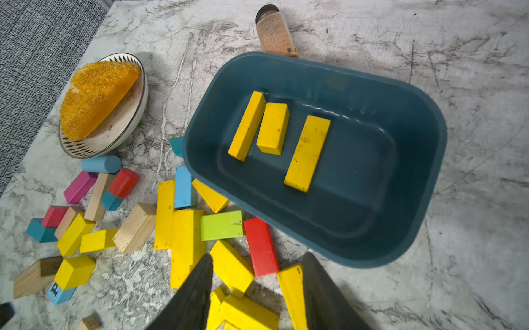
Input: What's the span of the dark teal bin along its longest direction?
(a) 7.4 cm (b) 13.5 cm (c) 24.6 cm
Output: c
Input: Give me the width of the dark teal bin, please.
(a) 8.8 cm (b) 16.3 cm
Output: b
